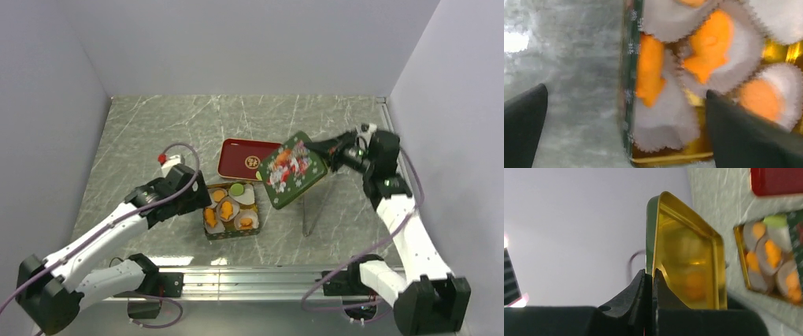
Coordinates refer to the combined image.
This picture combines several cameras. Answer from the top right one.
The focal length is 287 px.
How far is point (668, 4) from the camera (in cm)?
22.3
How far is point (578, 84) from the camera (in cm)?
24.1
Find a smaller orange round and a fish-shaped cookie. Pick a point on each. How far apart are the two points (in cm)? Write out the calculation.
Smaller orange round: at (762, 98), depth: about 25.6 cm
Fish-shaped cookie: at (711, 47), depth: about 23.4 cm
Gap in the image plane: about 6.9 cm
Depth gap = 25.6 - 23.4 = 2.2 cm
Straight-line distance = sqrt(gap in the image plane^2 + depth gap^2) = sqrt(6.9^2 + 2.2^2) = 7.2 cm
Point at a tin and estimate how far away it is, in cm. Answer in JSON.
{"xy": [629, 66], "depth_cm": 19.6}
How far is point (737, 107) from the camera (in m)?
0.114
